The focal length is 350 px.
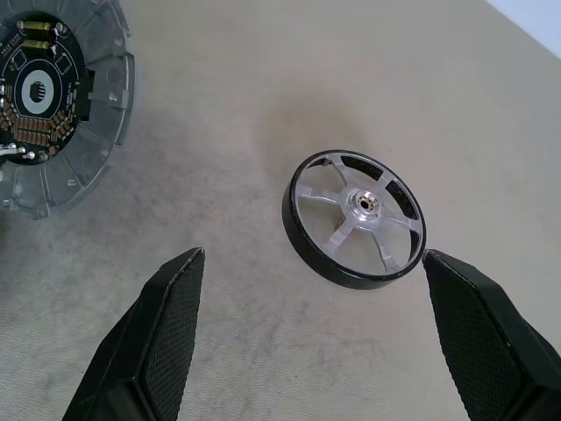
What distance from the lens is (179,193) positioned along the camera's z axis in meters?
0.191

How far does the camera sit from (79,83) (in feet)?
0.435

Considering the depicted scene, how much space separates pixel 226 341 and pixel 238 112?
0.468 feet

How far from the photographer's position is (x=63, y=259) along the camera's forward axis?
0.154 meters

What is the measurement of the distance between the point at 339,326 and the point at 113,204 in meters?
0.133

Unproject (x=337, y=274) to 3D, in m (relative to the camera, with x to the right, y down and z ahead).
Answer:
(0.032, 0.035, 0.183)

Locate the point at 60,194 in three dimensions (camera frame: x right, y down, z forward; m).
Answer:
(-0.085, -0.006, 0.134)

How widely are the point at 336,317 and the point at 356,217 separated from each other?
58 mm

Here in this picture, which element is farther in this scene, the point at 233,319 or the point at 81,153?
the point at 233,319

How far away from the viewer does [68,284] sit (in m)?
0.151

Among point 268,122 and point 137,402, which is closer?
point 137,402

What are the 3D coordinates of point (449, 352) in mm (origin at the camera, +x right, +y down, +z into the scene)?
(44, 37, 87)

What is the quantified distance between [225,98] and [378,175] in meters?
0.112

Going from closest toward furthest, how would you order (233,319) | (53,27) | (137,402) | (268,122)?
(137,402) → (53,27) → (233,319) → (268,122)

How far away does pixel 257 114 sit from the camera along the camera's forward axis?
232mm

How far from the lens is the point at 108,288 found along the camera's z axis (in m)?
0.156

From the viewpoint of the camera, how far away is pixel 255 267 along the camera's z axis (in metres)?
0.185

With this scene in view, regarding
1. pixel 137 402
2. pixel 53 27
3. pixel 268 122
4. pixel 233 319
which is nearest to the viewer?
pixel 137 402

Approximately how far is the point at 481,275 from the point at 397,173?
16.9cm

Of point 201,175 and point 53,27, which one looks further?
point 201,175

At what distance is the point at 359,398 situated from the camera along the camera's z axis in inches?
6.59

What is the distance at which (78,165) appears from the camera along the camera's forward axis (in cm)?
13.4

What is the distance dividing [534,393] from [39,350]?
164mm
